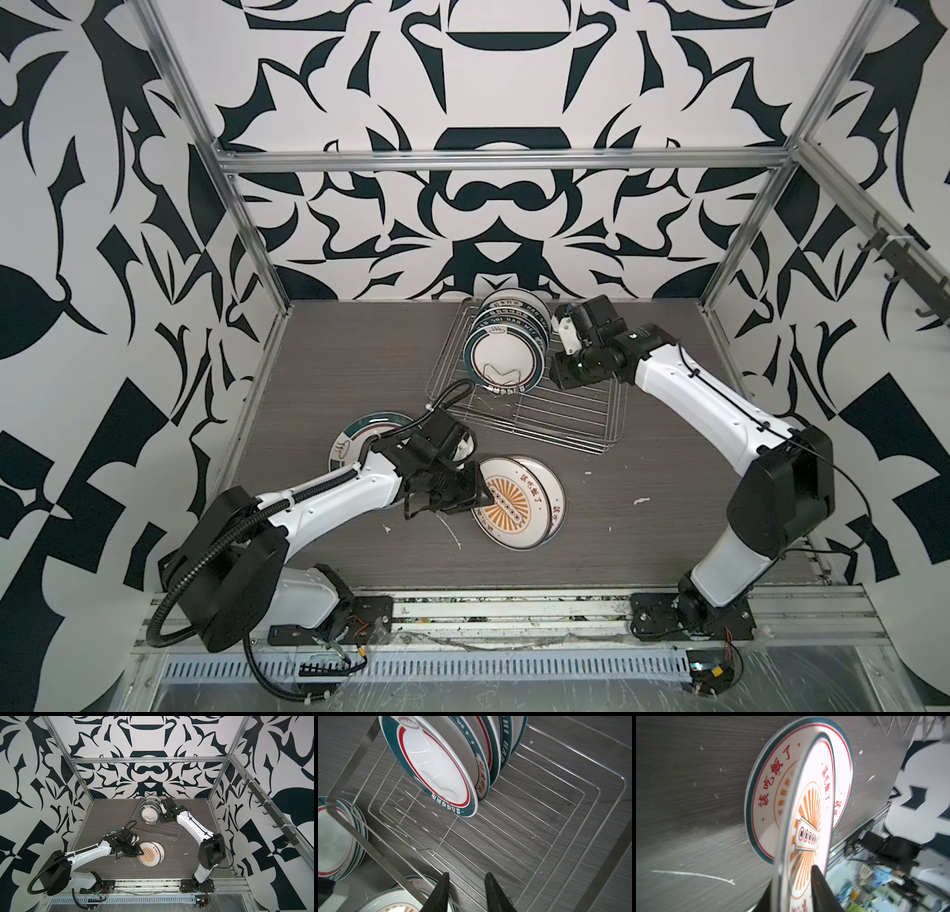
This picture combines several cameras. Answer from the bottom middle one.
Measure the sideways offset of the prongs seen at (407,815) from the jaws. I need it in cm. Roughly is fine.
Left by 15 centimeters.
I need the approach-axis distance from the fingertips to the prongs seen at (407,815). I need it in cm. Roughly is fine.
20 centimeters.
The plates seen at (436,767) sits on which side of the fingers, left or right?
Left.
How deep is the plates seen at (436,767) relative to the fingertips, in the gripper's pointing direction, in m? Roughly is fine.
0.12 meters.
